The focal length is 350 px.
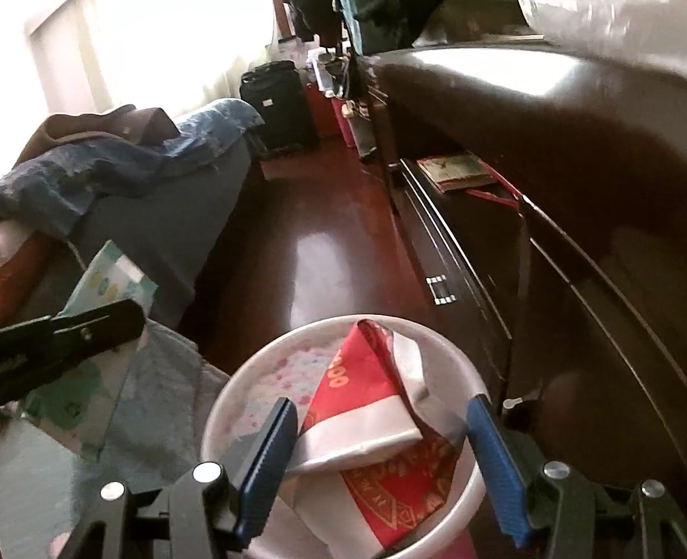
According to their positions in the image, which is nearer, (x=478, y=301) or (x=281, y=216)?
(x=478, y=301)

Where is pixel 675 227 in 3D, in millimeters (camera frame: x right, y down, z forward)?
(113, -22, 78)

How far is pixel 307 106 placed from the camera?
241.4 centimetres

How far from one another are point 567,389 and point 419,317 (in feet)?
2.414

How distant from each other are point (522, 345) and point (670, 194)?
22.4 centimetres

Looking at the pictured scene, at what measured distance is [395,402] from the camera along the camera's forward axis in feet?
0.330

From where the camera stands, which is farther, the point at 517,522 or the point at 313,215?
the point at 313,215

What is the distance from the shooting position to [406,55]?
1.294 ft

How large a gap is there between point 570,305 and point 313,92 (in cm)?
264.8

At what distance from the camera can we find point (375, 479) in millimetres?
95

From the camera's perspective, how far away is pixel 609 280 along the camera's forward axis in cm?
13.2

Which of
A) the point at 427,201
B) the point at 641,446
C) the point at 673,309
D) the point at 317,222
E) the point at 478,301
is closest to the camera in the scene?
the point at 673,309

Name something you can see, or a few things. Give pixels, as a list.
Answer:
- clear plastic bag (683, 5)

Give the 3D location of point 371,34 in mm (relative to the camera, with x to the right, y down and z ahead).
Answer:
(47, -592, 687)

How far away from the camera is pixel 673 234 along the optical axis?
0.263ft

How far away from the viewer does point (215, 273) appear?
1286mm

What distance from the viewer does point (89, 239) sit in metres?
0.575

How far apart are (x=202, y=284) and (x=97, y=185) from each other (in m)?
0.573
